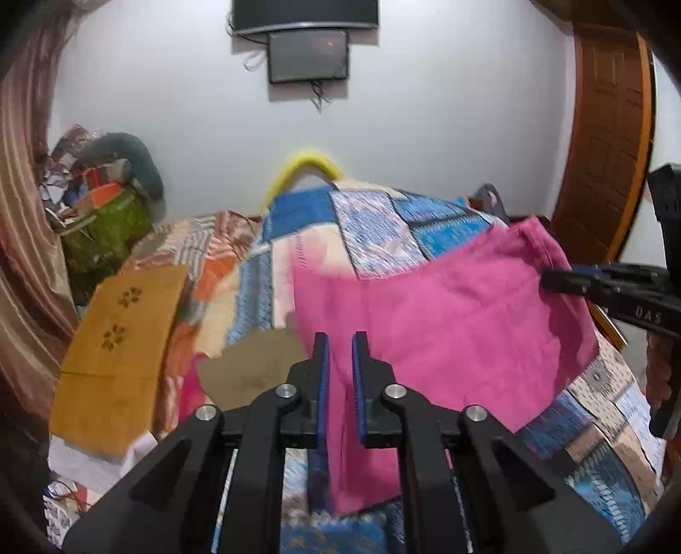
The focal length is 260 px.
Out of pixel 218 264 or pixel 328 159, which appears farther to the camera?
pixel 328 159

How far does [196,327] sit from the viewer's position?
0.529 meters

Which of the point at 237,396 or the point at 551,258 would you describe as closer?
the point at 551,258

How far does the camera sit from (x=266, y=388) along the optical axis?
0.311m

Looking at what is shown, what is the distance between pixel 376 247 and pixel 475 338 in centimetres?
44.8

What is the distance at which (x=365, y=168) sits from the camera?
144.3 centimetres

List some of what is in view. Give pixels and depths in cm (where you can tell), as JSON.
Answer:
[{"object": "wooden board", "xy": [114, 340]}, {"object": "pink pants", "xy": [446, 323], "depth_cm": 14.4}, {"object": "door", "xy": [609, 140]}]

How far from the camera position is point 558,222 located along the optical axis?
171.5cm

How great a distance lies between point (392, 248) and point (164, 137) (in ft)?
4.571

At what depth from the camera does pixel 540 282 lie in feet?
0.520

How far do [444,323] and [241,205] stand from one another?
4.925 ft

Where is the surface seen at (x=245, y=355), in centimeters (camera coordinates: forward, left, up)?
(35.3, 14.0, -11.8)

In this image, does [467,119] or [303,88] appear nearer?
[303,88]

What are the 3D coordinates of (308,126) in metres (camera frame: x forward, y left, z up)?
(1.235, 0.175, 0.798)

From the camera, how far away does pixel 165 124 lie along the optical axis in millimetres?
1018

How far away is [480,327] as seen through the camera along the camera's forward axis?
143mm

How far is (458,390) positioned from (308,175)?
1436 mm

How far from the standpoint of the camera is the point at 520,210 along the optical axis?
1.839m
